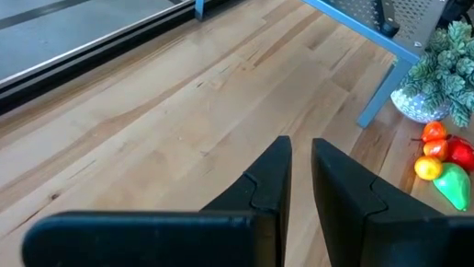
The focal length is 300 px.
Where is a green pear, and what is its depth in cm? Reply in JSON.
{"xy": [452, 183], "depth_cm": 37.5}
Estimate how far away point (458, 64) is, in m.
0.363
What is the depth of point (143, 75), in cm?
38.2
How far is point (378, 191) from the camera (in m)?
0.066
